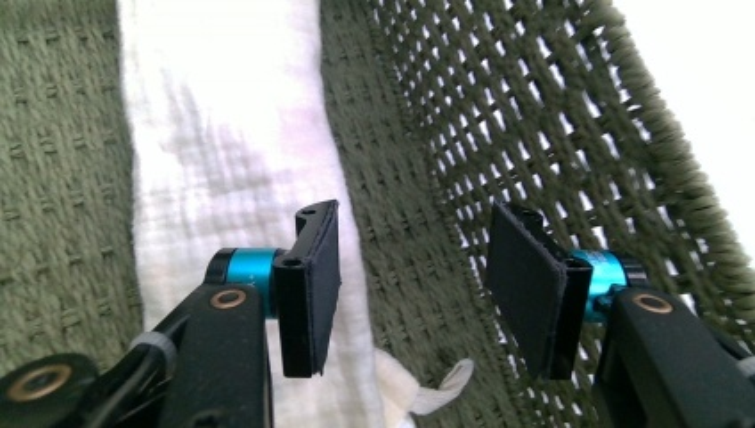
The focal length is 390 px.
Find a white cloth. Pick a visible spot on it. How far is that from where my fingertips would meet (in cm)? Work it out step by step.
Where the fingertips would meet: pixel (410, 239), depth ≈ 11.4 cm
White cloth: pixel (237, 164), depth ≈ 15.5 cm
Ahead = object depth - fingertip depth = 15.5 - 11.4 = 4.1 cm
Right of the fingertips ≈ -6.6 cm
Down from the fingertips ≈ -2.7 cm
Total distance = √(ahead² + right² + down²) = √(4.1² + (-6.6)² + (-2.7)²) = 8.2 cm
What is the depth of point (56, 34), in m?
0.166
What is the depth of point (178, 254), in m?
0.144
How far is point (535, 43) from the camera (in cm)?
13.1
